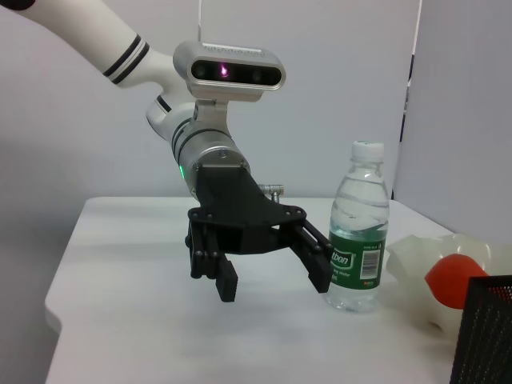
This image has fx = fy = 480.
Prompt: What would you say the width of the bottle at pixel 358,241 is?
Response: roughly 60 millimetres

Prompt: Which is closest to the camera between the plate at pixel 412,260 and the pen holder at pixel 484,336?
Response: Looks like the pen holder.

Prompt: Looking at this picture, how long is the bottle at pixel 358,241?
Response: Probably 179 millimetres.

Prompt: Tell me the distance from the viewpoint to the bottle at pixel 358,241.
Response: 494 millimetres from the camera.

